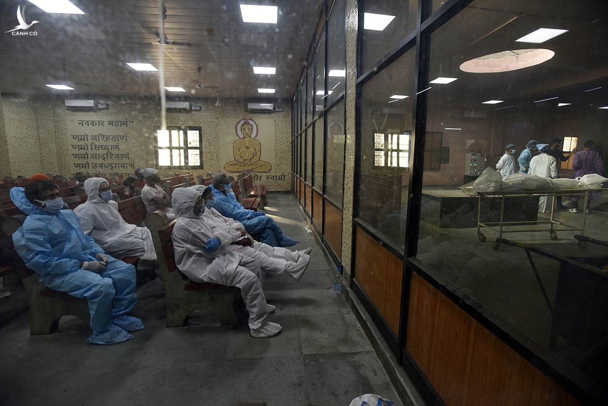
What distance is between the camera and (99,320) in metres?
2.62

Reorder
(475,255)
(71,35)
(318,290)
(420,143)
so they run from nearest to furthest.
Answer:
(420,143) < (475,255) < (318,290) < (71,35)

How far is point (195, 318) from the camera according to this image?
3.07m

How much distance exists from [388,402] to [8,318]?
3.74 meters

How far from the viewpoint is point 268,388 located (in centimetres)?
212

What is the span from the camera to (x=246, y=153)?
1331cm

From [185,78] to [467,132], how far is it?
32.1 ft

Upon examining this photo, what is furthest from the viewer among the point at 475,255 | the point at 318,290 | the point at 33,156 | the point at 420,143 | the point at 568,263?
the point at 33,156

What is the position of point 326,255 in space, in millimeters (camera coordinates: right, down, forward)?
(364, 842, 4820)

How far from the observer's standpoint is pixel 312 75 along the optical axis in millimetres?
6840

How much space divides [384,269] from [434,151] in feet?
3.41

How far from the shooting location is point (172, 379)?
2.21 metres

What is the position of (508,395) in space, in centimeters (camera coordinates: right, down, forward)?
(84, 79, 122)

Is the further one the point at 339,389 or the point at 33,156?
the point at 33,156

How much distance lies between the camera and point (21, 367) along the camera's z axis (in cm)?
234

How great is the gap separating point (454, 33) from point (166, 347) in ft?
11.0

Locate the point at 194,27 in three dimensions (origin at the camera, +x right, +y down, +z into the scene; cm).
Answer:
(-211, -338, 576)

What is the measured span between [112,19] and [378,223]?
606 centimetres

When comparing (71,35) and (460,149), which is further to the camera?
(71,35)

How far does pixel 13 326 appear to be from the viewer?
9.53ft

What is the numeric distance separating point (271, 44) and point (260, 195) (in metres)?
4.08

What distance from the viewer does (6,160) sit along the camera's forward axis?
641 cm

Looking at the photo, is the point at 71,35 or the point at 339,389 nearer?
the point at 339,389
